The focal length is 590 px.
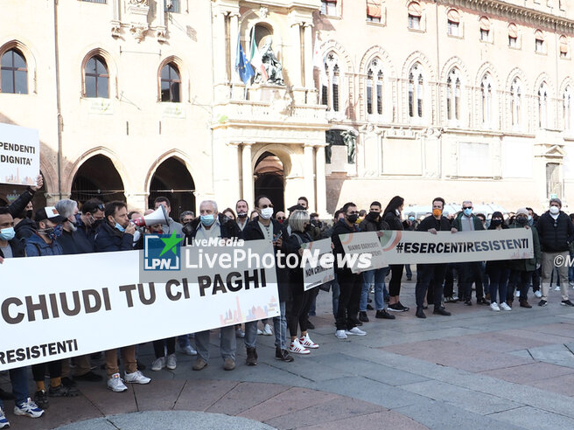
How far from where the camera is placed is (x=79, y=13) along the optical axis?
2275 centimetres

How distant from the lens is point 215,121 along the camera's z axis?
83.2 ft

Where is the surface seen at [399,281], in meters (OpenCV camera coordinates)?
(2.32, 1.41, 12.59)

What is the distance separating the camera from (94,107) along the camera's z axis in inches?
902

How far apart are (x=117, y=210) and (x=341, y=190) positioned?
22.7 m

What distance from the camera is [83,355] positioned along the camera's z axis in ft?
21.3

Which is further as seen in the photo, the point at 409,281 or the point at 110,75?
the point at 110,75

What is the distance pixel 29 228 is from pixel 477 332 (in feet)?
24.0

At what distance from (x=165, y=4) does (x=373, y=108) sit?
1152 centimetres

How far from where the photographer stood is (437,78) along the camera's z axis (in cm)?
3302

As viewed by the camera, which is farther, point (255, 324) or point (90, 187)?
point (90, 187)

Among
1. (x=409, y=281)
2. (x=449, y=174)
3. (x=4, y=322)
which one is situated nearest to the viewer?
(x=4, y=322)

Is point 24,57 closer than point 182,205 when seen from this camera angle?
Yes

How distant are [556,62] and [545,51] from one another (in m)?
1.16

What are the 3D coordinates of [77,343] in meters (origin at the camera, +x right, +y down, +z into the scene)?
(-2.14, 1.32, 5.82)

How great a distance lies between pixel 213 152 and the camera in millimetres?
25570

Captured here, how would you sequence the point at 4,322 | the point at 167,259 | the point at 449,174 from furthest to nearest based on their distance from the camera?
the point at 449,174 → the point at 167,259 → the point at 4,322

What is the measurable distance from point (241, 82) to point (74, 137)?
7617mm

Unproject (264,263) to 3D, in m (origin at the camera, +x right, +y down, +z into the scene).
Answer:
(-0.30, 0.65, 7.92)

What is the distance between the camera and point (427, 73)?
32675 millimetres

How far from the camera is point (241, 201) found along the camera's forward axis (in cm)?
1043

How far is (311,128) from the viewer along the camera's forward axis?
89.4 feet

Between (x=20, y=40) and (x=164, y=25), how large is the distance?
578 centimetres
